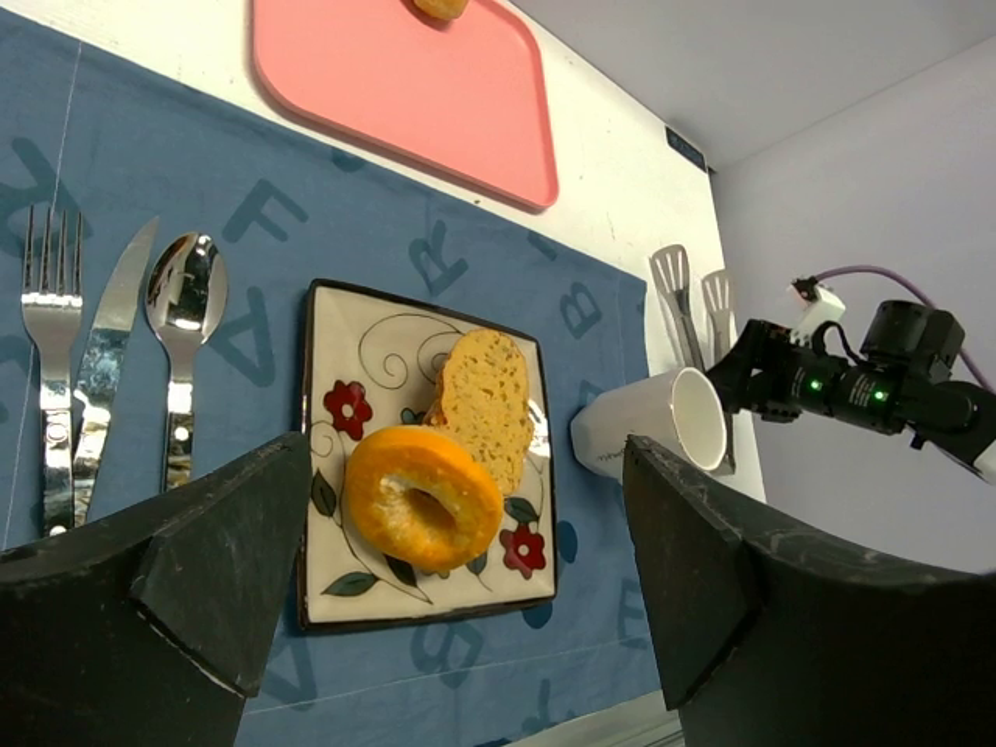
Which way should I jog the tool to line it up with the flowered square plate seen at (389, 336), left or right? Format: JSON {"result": "left"}
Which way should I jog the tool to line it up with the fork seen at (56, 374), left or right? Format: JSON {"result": "left"}
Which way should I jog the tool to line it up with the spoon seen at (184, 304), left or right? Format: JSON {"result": "left"}
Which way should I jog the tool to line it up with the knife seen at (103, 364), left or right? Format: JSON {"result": "left"}
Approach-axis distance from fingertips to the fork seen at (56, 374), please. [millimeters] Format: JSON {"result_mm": 101}
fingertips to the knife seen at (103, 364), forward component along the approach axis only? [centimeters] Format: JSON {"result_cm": 11.7}
